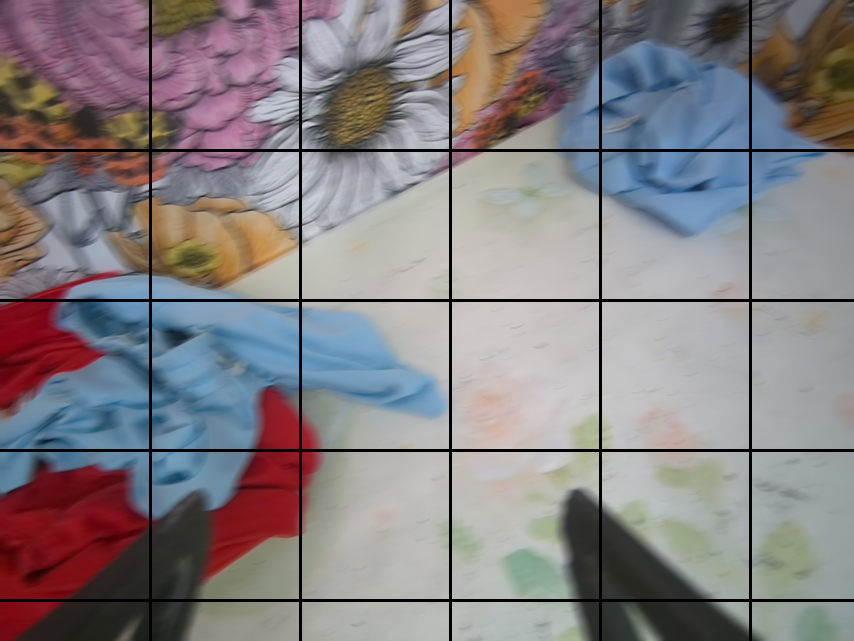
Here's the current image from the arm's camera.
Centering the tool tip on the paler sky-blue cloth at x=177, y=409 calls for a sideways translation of 14.8 cm left.
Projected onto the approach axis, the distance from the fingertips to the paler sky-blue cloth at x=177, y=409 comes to 13.9 cm.
